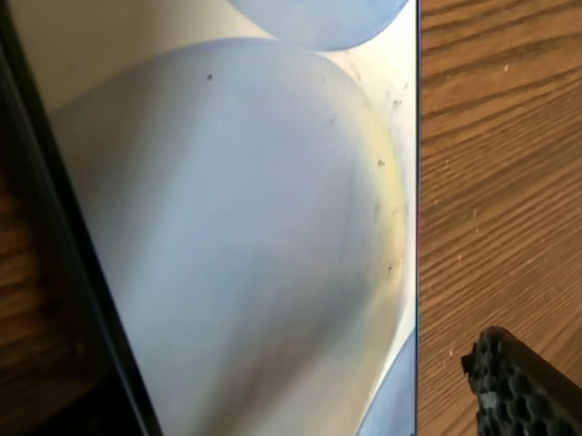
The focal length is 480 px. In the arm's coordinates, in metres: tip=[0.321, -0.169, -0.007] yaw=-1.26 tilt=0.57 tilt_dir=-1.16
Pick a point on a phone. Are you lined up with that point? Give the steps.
Phone: at (197, 44)
Spot straight below the gripper: (294, 338)
Gap right in the picture ≈ -0.015 m
Gap up in the picture ≈ 0.059 m
Picture right, in the arm's axes = (cos(yaw), sin(yaw)) = (cos(-1.26), sin(-1.26)) = (0.306, -0.952)
Picture up, in the arm's axes = (-sin(yaw), cos(yaw)) = (0.952, 0.306)
Move = gap right × picture right + gap up × picture up = -0.015 × (0.306, -0.952) + 0.059 × (0.952, 0.306) = (0.052, 0.032) m
New position = tip + move = (0.321, -0.169) + (0.052, 0.032) = (0.373, -0.137) m
Length of the move = √(0.052² + 0.032²) = 0.061 m
Lined up (within 0.02 m)? 0.061 ≥ 0.02, so no
